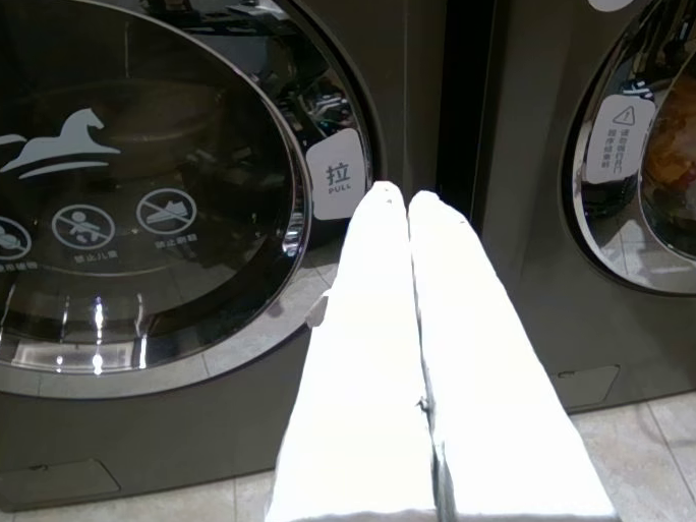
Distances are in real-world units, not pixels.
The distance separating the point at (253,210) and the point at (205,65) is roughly 15.9 cm.
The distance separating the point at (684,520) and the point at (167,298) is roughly 78.4 cm.
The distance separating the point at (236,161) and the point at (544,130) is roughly 28.6 cm.
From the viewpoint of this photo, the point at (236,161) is 59.3 cm away.
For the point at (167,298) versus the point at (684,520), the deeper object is the point at (684,520).
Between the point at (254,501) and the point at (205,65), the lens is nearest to the point at (205,65).
